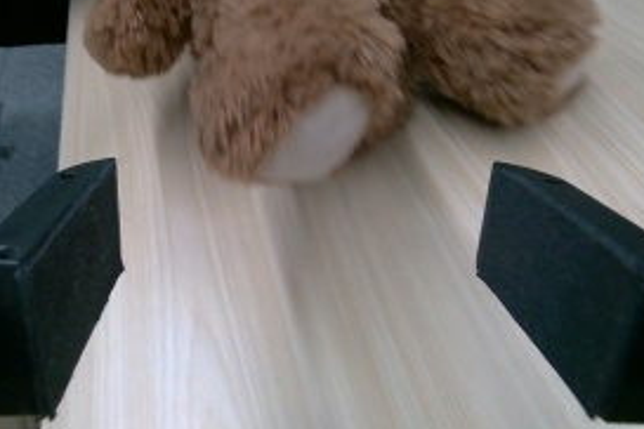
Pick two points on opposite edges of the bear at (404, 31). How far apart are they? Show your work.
Real size ≈ 23.6 cm
Opposite edges: (86, 31), (595, 31)
Size in pixels = 595 - 86 = 509 px
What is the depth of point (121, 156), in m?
0.30
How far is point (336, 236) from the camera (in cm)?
24.6
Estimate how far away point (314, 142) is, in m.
0.19
